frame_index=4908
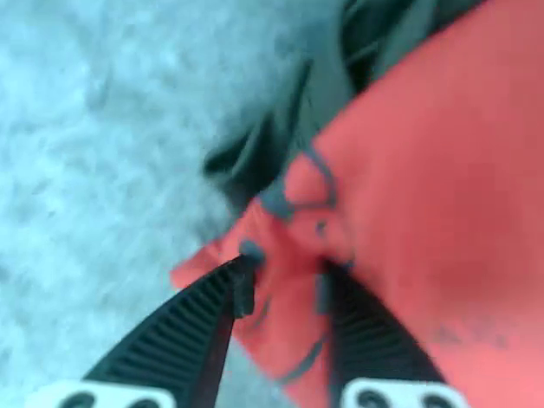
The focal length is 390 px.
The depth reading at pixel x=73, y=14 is 10.8 cm.
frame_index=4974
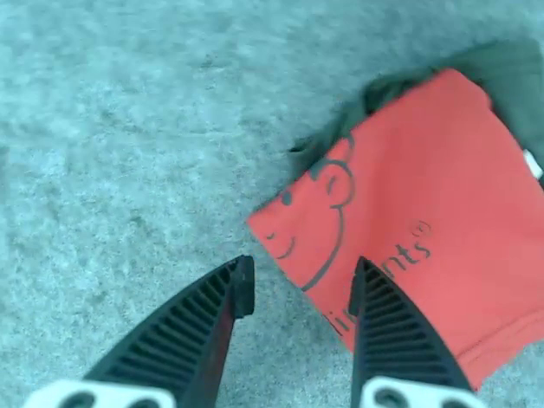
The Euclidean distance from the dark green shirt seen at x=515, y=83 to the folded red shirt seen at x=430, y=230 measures 10.6 cm.
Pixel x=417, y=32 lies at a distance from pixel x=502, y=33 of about 5.4 cm.
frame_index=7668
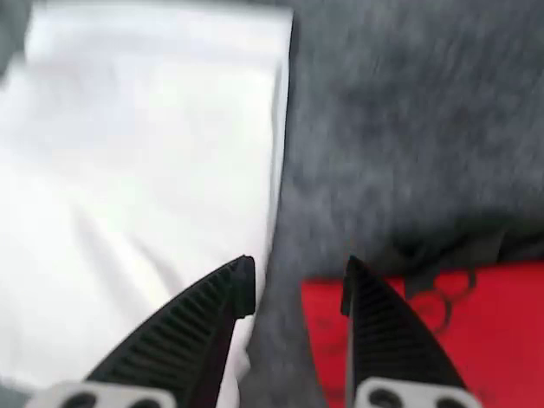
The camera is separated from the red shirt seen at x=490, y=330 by 18.3 cm.
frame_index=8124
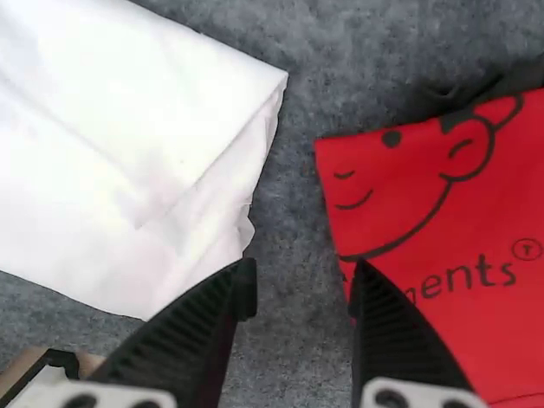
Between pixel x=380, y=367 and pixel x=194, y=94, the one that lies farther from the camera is pixel x=194, y=94.
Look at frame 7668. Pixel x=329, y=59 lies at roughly 17.6 cm from the camera.
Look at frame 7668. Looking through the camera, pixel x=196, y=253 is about 21.1 cm away.
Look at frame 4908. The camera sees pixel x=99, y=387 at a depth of 7.5 cm.
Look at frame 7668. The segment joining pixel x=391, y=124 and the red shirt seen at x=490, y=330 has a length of 10.9 cm.
